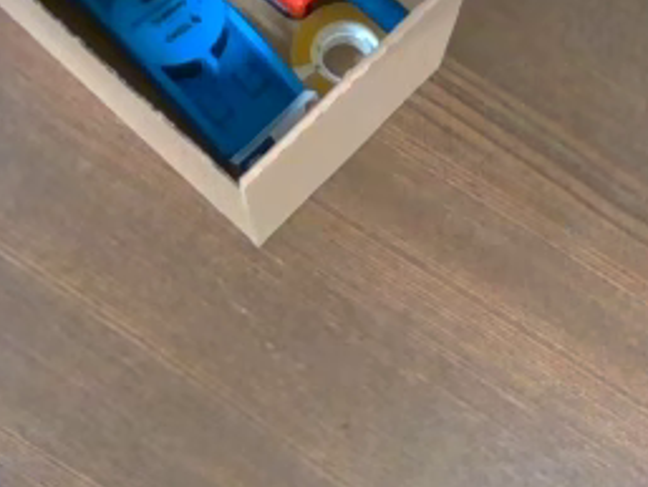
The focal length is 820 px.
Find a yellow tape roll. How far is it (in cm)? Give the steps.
Position in the image: (339, 29)
Opposite edges: (297, 71), (362, 16)
Apparent size = sqrt((362 - 297)^2 + (71 - 16)^2) = 85 px
Actual size ≈ 4.3 cm
Depth = focal length * actual size / apparent size = 820 * 4.3 / 85 = 41.5 cm
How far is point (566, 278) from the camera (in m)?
0.407
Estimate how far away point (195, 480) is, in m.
0.366
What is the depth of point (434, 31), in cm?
36.2
